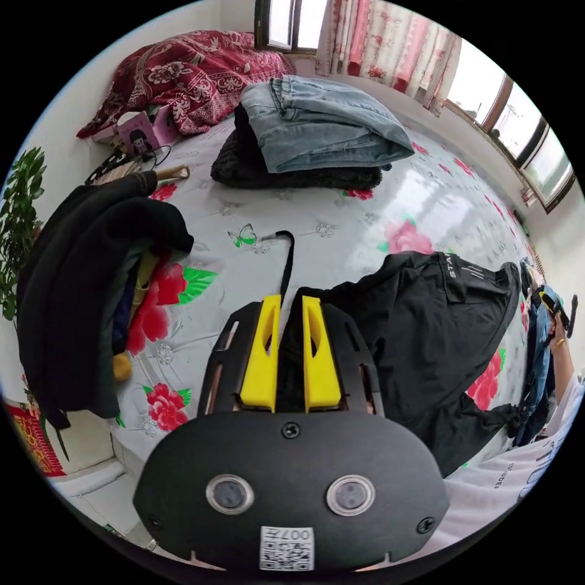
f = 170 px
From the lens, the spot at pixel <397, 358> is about 10.3 in away.
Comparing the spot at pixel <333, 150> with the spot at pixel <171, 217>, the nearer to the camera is the spot at pixel <171, 217>.
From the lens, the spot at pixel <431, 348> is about 10.4 in away.
